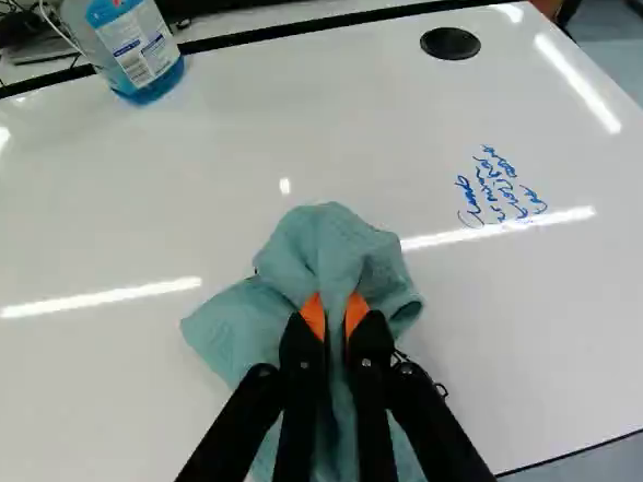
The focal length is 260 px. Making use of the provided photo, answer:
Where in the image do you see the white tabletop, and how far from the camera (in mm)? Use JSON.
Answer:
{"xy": [114, 390], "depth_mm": 214}

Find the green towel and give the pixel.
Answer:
(329,243)

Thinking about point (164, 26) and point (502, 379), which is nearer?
point (502, 379)

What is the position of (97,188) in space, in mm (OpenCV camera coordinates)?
(-267, -62, 325)

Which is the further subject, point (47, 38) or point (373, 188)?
point (47, 38)

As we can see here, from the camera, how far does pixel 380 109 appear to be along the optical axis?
0.350 metres

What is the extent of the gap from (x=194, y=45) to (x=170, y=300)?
0.445 meters

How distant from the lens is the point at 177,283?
10.09 inches

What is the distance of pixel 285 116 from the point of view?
1.177ft

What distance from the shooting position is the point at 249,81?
1.317 ft

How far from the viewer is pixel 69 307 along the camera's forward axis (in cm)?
25.4

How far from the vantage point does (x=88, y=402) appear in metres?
0.211

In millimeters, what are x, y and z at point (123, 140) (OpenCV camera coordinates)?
(-262, -132, 363)

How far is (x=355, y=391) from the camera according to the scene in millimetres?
110

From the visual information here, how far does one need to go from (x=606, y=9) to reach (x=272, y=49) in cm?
283.3

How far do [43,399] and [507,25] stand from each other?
2.470ft

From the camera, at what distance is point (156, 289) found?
0.838 ft

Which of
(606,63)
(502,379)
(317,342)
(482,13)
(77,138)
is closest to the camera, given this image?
(317,342)

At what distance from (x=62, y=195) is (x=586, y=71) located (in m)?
0.712
